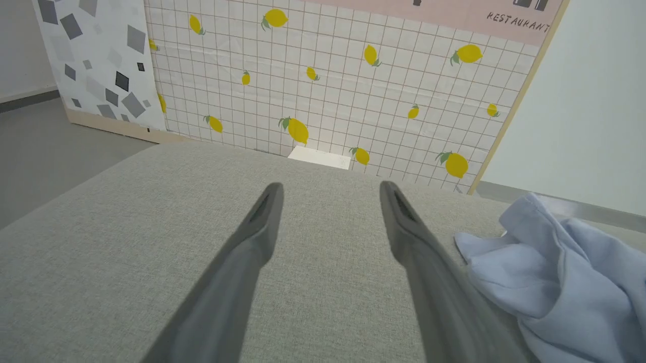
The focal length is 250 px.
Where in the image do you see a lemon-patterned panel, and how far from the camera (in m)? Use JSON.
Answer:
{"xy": [328, 76], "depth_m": 0.811}

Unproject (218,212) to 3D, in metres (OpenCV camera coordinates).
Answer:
(-0.117, 0.046, 0.279)

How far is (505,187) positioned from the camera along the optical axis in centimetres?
107.3

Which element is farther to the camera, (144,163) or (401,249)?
(144,163)

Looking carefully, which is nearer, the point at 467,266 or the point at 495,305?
the point at 495,305

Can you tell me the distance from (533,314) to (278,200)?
227 mm

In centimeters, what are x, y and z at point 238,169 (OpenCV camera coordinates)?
(-12.5, -0.4, 36.7)

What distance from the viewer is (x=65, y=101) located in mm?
1047

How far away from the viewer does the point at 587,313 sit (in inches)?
6.31

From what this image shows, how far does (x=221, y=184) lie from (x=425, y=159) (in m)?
0.760

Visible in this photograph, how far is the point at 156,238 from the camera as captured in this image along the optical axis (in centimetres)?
23.7

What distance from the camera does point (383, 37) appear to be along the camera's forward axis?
728 millimetres

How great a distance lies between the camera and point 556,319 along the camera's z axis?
16.6 centimetres

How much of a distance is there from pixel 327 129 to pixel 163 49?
649 millimetres

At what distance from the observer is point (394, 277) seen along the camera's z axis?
23.3 centimetres

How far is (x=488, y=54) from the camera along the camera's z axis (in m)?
0.700

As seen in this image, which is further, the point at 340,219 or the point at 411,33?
the point at 411,33

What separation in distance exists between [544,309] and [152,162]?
0.481 m

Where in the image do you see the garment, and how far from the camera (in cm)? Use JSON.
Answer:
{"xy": [555, 272], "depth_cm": 19.8}
